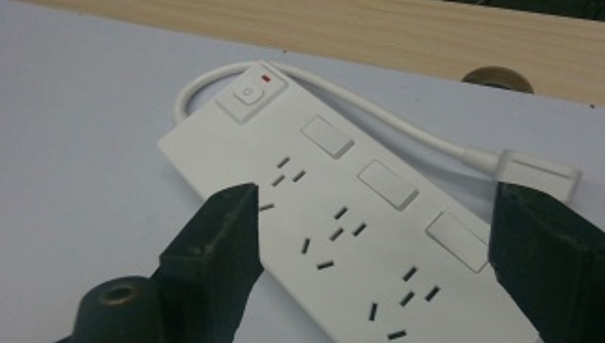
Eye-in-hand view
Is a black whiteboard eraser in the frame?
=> no
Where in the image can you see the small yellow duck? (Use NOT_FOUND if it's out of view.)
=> NOT_FOUND
distance camera the strip seen at (354, 235)
(Use NOT_FOUND if it's out of view.)
=> In camera coordinates, the strip seen at (354, 235) has a depth of 189 mm.
Give a pixel on the plug, and its distance along the optical axis in millimeters. (Use NOT_FOUND if it's out of view.)
=> (534, 171), 174 mm
